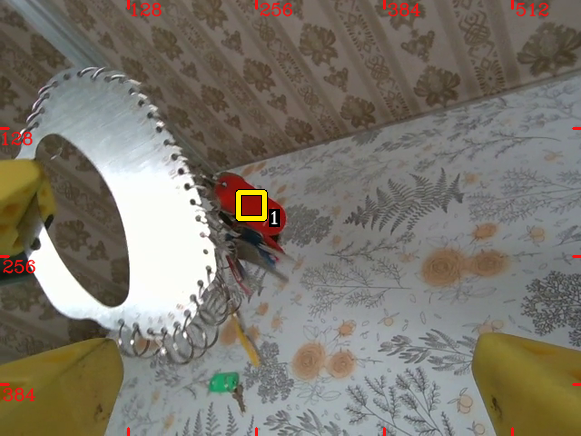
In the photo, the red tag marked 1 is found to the left of the gripper.
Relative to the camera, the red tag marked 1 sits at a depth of 21.1 cm.
